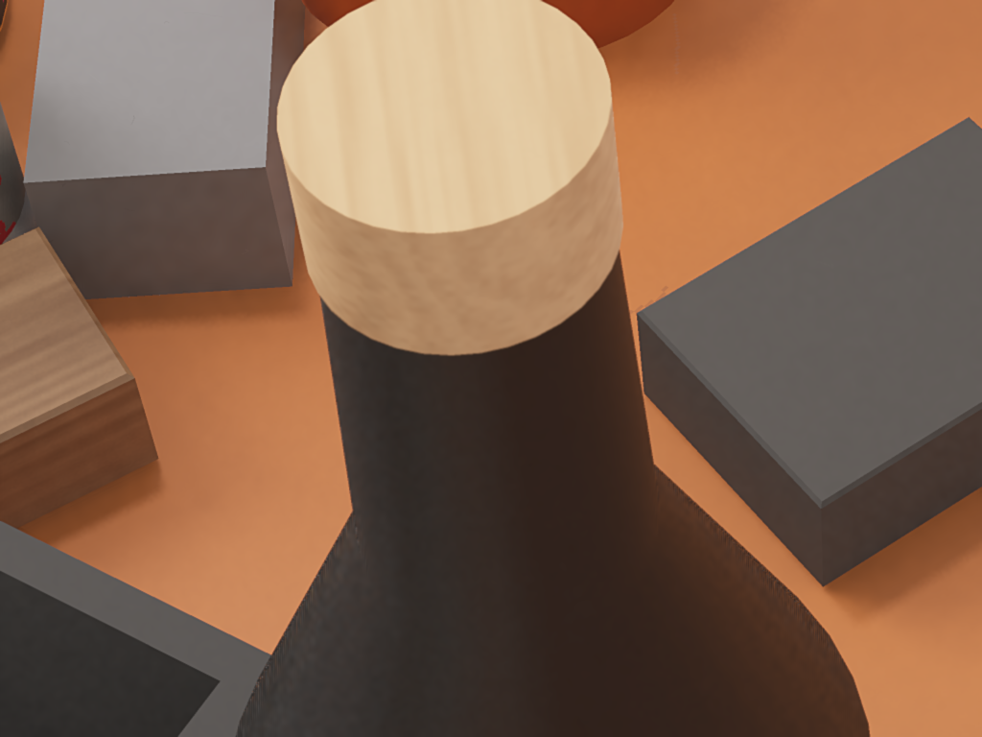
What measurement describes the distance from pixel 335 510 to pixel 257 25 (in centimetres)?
10.5

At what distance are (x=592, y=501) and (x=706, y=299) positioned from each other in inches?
12.25

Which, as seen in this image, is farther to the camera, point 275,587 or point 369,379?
point 275,587

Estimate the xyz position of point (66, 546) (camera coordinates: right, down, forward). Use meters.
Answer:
(-0.084, 0.035, 0.635)

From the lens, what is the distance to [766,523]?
0.621m

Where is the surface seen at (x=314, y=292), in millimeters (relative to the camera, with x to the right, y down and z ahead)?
(-37, -16, 670)

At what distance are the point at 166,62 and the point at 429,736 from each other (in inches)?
13.66

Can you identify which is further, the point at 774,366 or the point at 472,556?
the point at 774,366

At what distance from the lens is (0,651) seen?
56.8 cm

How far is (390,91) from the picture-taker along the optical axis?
0.289m

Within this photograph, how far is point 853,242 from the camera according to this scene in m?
0.629

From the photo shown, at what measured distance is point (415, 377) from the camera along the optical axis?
0.973 feet

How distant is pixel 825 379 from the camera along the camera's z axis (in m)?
0.609

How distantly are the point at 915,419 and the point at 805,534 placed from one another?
0.030 m

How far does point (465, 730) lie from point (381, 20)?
3.14 inches

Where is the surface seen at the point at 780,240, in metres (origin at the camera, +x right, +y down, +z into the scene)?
(0.057, -0.025, 0.631)

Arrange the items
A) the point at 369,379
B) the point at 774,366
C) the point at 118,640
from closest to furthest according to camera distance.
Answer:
the point at 369,379, the point at 118,640, the point at 774,366

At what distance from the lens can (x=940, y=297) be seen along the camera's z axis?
24.34 inches

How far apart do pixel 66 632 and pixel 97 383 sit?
0.089 metres

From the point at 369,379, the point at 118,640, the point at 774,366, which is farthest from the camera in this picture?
the point at 774,366

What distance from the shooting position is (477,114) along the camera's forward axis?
28.6 centimetres

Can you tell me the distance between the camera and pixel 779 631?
0.359 m
